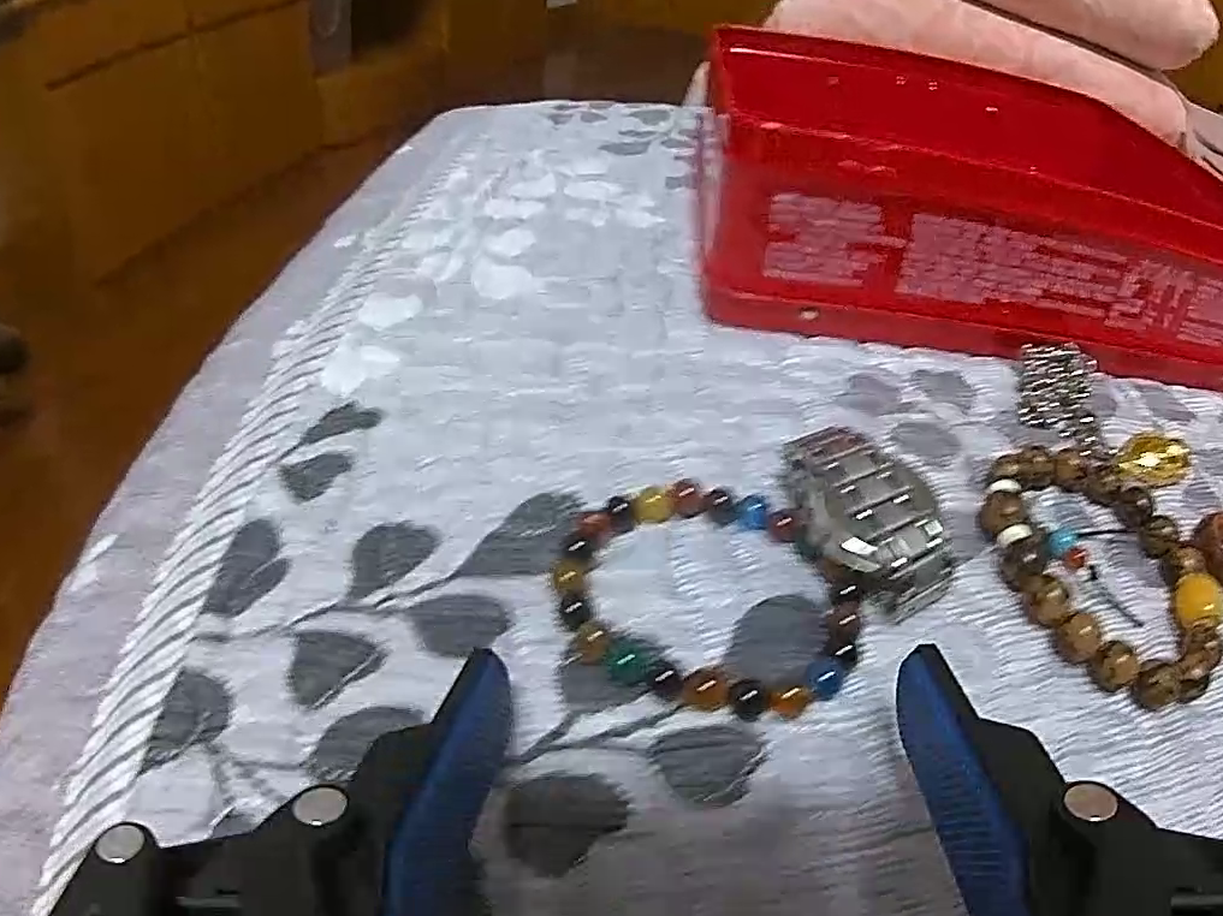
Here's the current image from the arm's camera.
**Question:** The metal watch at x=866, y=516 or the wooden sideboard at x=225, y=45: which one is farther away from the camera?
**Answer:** the wooden sideboard

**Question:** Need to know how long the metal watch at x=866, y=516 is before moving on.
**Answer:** 4.7 cm

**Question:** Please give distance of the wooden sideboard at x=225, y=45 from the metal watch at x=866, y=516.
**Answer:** 170.2 cm

